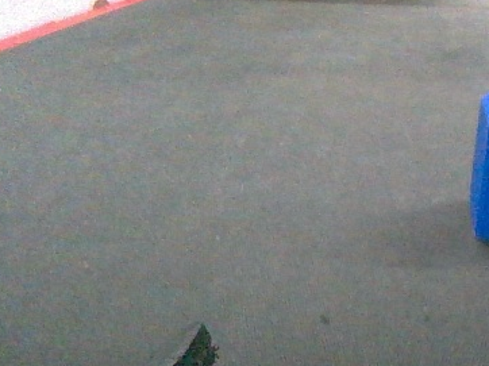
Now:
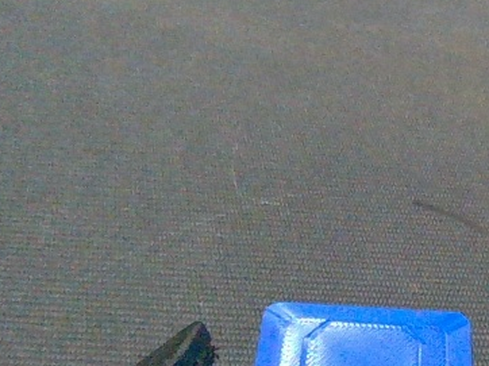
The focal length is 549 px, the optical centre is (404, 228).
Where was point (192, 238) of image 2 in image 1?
[402, 154]
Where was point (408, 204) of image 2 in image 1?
out of view
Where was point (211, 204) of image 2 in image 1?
[406, 145]
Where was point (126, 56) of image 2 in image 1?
[338, 103]
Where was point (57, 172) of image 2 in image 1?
[325, 137]
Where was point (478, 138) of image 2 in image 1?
out of view
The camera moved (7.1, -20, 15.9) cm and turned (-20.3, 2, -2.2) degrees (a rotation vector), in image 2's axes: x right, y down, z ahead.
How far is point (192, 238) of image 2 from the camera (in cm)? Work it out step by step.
Same point in image 1: (402, 154)
Lens distortion: small
Corrected for the turn = (402, 154) rotated by (20.3, -2, 2.2) degrees = (388, -64)
Parallax in y = -64 - 238 = -302 px
Pixels from centre = -64 - 228 = -292 px
Depth = (focal length × move down - pixels from centre × move ahead) / parallax = (549 × (-20) - (-292) × 15.9) / (-302) = (-10980 - (-4642.8)) / (-302) = -6337.2 / (-302) = 21.0 cm
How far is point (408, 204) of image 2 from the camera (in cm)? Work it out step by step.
Same point in image 1: out of view, so can't triangulate
Estimated depth ≈ 22.9 cm
